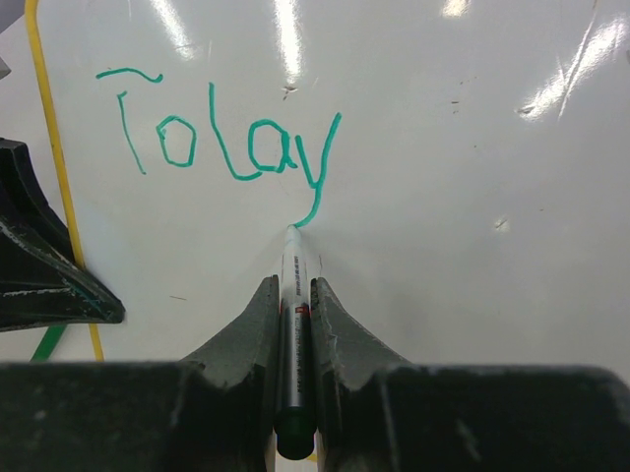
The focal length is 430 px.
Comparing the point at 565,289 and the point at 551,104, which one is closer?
the point at 551,104

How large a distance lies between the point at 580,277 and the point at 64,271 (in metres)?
0.27

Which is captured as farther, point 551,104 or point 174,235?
point 174,235

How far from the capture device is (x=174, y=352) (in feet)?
0.88

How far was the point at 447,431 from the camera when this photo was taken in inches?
1.23

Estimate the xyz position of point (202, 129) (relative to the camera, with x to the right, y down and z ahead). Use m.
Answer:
(-0.056, -0.053, 0.208)

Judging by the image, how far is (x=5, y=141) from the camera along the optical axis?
0.825 ft

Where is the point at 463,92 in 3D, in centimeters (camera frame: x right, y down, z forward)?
(6.1, -5.9, 17.6)

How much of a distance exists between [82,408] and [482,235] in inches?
7.44

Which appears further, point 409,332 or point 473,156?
point 409,332

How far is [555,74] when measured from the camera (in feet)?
0.55

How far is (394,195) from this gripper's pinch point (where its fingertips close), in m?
0.07

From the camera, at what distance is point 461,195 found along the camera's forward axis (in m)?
0.19

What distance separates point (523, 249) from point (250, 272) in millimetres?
136

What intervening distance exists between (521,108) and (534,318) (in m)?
0.10

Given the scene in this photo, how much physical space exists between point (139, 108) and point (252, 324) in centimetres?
15.9

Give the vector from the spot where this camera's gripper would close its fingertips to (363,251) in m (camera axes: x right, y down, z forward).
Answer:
(0.031, -0.010, 0.064)

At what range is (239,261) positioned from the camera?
23.2 cm

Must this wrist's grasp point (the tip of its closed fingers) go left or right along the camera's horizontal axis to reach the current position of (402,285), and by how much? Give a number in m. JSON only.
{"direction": "right", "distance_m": 0.050}

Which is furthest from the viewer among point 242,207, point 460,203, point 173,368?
point 242,207

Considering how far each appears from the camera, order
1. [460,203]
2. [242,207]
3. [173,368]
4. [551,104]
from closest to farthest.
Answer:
1. [173,368]
2. [551,104]
3. [460,203]
4. [242,207]

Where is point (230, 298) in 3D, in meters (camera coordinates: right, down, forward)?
(-0.049, 0.036, 0.243)

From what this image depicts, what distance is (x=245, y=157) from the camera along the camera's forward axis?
8.23 inches

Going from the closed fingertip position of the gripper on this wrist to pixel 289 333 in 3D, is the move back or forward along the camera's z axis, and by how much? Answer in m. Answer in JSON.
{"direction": "back", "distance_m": 0.037}

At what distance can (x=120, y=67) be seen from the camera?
0.674ft

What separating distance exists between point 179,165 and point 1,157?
0.12 metres

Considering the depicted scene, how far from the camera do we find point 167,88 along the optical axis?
0.20m
